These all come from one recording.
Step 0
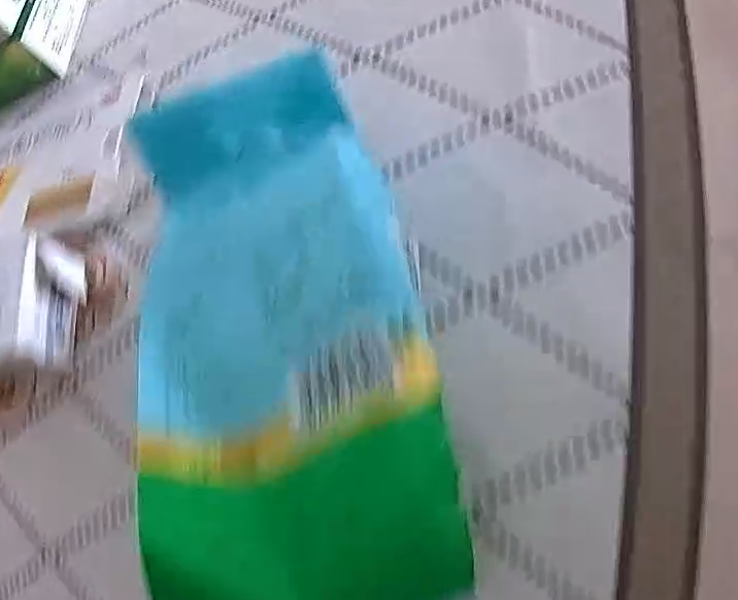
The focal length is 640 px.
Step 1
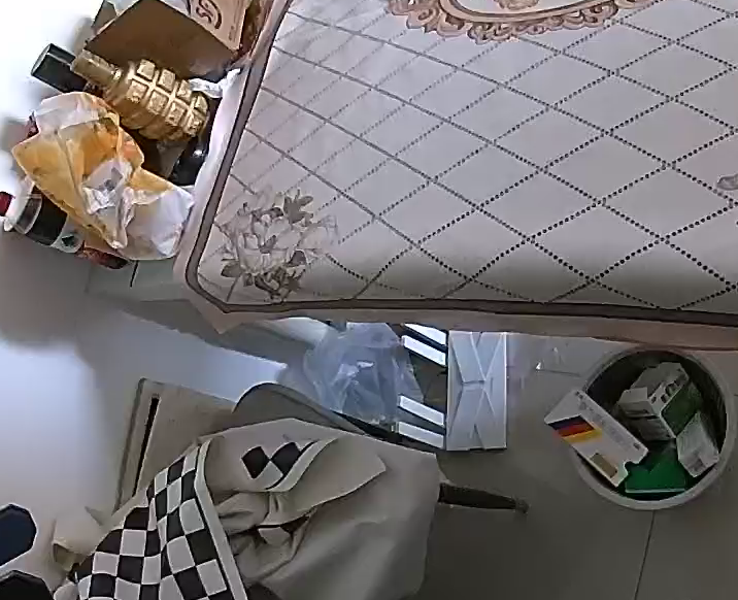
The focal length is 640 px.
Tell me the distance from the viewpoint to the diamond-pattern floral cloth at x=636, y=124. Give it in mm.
468 millimeters

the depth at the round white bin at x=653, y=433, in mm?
836 millimeters

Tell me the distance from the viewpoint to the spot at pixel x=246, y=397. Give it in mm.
1046 millimeters

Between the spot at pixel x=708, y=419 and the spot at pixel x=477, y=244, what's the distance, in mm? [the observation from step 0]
87 millimeters

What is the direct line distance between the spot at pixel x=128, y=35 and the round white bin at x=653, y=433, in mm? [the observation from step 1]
905 millimeters

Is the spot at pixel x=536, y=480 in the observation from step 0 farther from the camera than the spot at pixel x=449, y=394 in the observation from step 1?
no

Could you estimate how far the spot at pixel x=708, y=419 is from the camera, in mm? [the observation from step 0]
158 millimeters

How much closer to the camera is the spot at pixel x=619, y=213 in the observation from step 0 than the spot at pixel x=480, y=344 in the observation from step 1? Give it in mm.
1130 millimeters

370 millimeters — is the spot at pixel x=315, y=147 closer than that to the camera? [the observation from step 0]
yes

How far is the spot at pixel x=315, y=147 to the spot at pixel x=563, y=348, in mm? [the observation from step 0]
103 millimeters

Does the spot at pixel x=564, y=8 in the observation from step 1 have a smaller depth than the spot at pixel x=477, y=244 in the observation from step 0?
no

